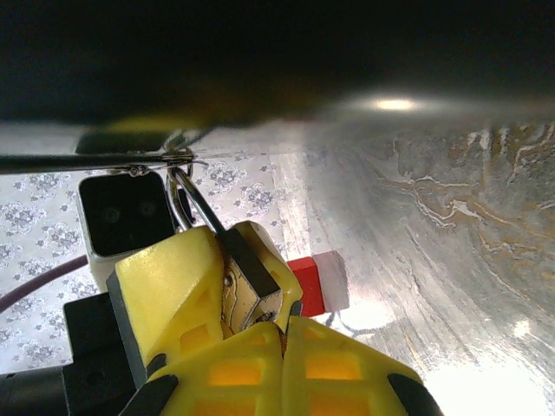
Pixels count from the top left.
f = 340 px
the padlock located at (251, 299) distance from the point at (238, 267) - 1.0 centimeters
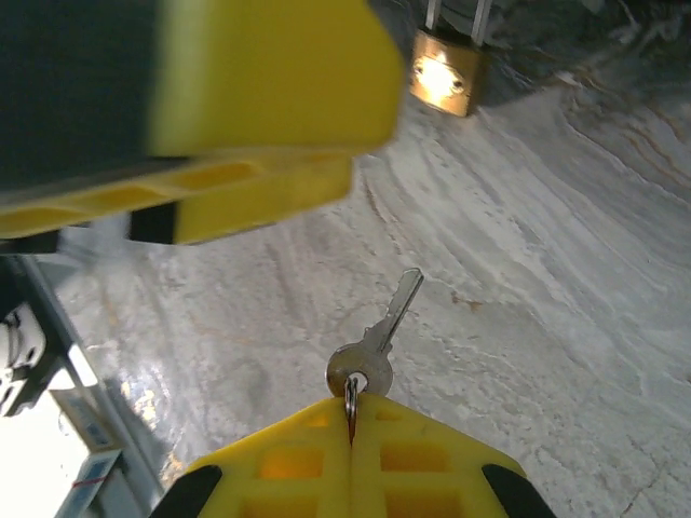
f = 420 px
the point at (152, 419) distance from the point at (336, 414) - 18.6 centimeters
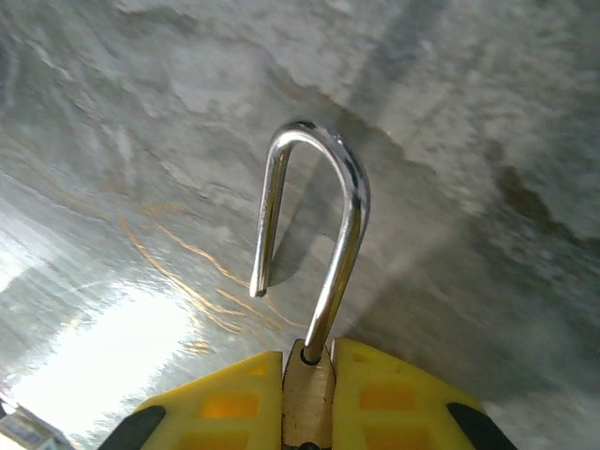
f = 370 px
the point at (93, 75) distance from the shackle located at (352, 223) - 7.8 centimeters
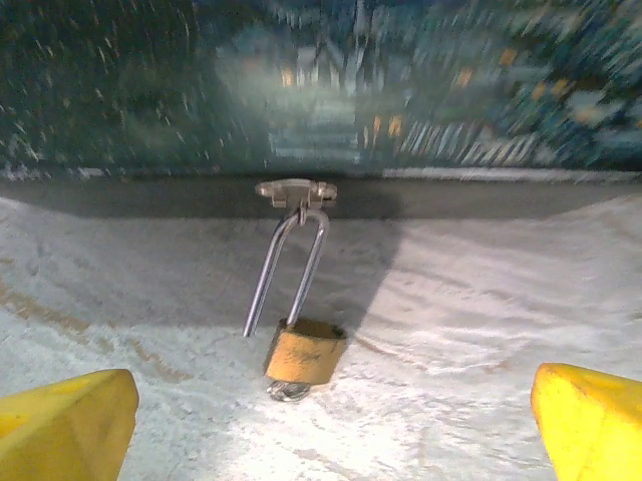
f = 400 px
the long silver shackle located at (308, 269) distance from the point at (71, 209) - 12.0 centimeters
